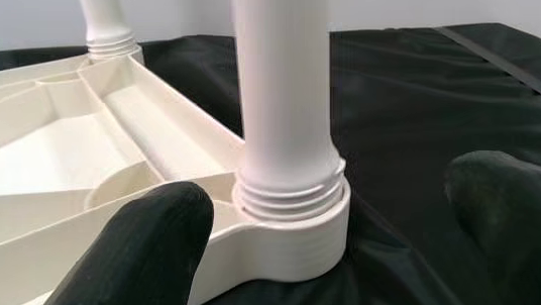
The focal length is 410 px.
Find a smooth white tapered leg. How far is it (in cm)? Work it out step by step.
Location: (290, 176)
Edges: (239, 65), (328, 63)
Apparent span = sqrt((328 - 239)^2 + (65 - 63)^2) = 89 px
True span: about 3.4 cm
Depth = focal length * true span / apparent span = 410 * 3.4 / 89 = 15.7 cm
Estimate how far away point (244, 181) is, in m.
0.177
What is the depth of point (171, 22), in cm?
50.9
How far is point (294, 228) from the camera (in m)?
0.163
